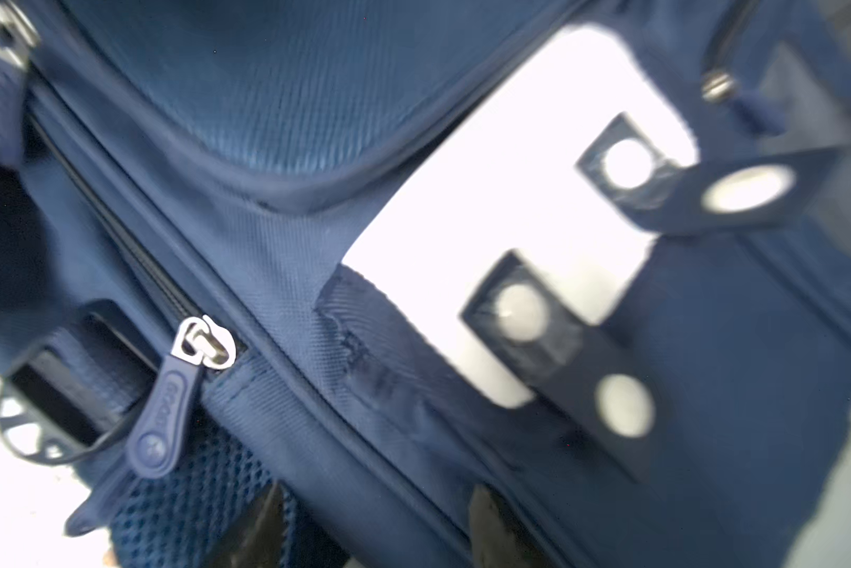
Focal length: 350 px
Tell me which way, left or right, the TCP should go for the bag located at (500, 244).
Aligning the TCP with the bag requires a shift to the right.

Ignoring left-right and up-down, how far ahead of the fingers along the gripper's pointing direction is the bag?
The forward distance from the fingertips along the gripper's pointing direction to the bag is 2.8 cm.

Figure out if the end effector must move up or down in its own image frame to point at the bag.
To be aimed dead at the bag, I should move in my camera view up.

